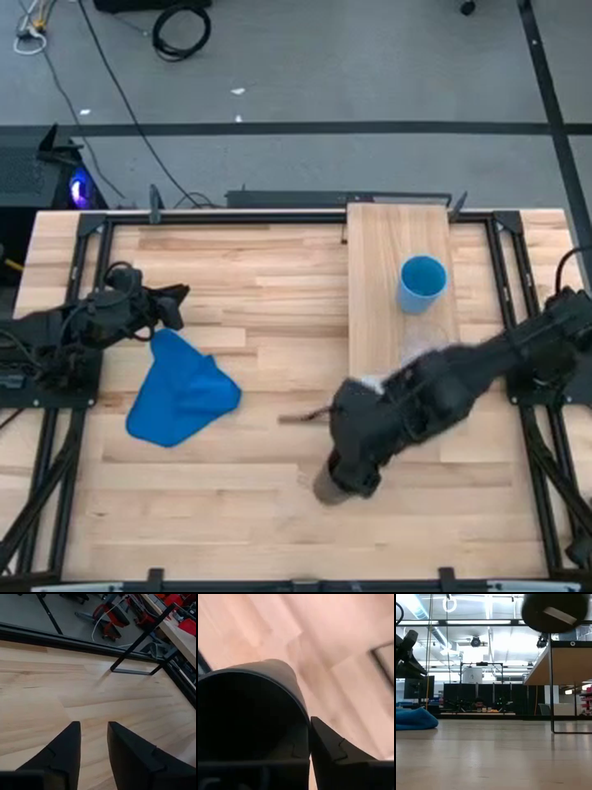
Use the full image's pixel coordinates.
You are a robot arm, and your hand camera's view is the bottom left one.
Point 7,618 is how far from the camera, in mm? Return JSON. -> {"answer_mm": 1742}
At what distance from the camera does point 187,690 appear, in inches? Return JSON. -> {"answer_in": 27.6}
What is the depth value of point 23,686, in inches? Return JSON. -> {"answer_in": 11.0}
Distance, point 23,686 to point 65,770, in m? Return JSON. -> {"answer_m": 0.241}
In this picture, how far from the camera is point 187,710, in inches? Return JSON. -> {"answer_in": 25.0}
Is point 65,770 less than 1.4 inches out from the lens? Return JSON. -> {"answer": false}
